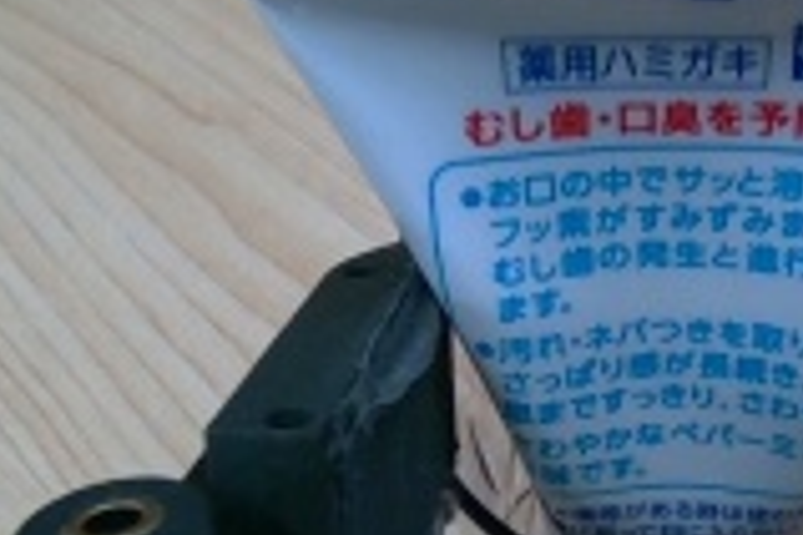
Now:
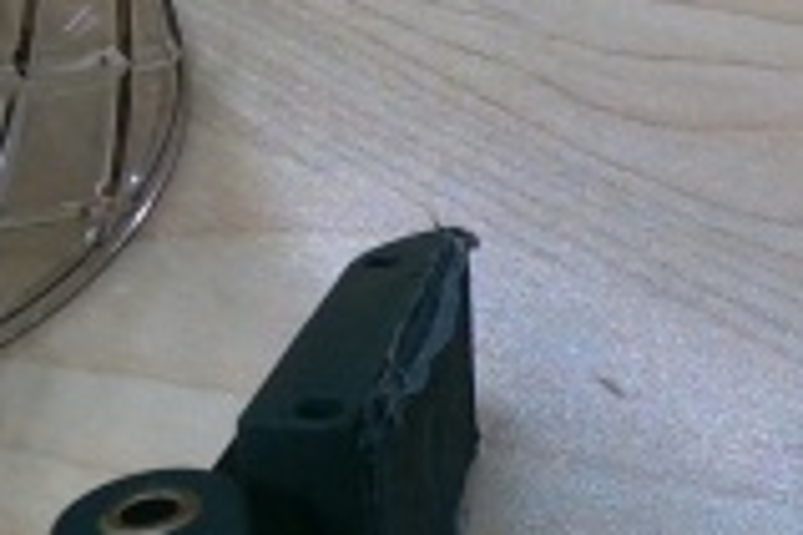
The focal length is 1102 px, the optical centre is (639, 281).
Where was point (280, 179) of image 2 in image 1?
out of view
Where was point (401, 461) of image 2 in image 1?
on the gripper
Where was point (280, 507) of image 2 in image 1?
on the gripper
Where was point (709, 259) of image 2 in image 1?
out of view
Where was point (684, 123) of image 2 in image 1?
out of view
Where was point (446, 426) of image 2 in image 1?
on the gripper
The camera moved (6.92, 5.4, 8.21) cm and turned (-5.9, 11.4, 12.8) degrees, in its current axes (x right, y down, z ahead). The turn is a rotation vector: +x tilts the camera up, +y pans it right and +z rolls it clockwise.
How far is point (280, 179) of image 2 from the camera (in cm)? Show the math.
Match in image 1: out of view, so can't triangulate
Depth ≈ 12.4 cm
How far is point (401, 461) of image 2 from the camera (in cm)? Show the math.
Match in image 1: it moves with the camera, so can't triangulate
Depth ≈ 7.4 cm
